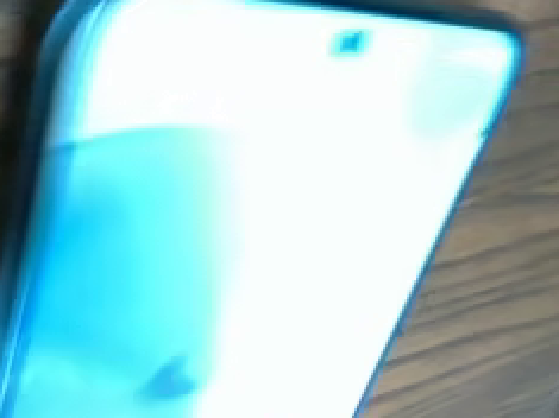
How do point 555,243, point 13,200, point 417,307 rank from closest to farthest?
point 13,200, point 417,307, point 555,243

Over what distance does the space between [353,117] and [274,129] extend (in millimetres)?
13

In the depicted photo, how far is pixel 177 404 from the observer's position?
0.105 meters

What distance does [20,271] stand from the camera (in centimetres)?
8.0

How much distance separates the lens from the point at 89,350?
0.089 m

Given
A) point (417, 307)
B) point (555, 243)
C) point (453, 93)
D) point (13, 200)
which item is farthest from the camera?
point (555, 243)

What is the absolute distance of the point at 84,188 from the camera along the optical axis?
7.8cm

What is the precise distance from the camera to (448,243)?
154mm

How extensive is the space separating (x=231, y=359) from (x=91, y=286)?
0.030 m

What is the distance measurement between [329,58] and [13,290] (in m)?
0.044

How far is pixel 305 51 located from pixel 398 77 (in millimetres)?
17

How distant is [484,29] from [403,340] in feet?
0.234

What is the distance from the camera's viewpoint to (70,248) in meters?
0.080

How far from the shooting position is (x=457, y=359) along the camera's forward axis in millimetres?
184

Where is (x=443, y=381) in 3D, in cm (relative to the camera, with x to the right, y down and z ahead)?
(3.5, 3.8, 18.5)

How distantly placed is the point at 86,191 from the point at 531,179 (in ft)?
0.354

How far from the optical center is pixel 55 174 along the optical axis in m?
0.076

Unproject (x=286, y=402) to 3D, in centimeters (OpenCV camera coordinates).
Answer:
(0.1, 3.0, 12.2)

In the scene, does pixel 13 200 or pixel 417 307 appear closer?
pixel 13 200

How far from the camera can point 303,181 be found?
0.325 feet

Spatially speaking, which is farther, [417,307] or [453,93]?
[417,307]

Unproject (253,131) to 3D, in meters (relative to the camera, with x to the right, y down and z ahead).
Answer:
(-0.003, -0.009, 0.089)

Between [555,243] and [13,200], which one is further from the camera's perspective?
[555,243]
